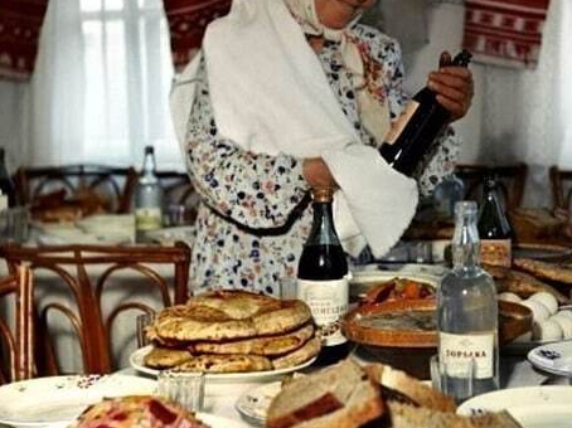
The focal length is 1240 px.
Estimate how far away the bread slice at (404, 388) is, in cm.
123.1
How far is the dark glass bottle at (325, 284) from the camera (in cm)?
179.3
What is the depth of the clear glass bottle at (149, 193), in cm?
379.5
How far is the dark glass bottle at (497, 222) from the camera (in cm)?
225.8
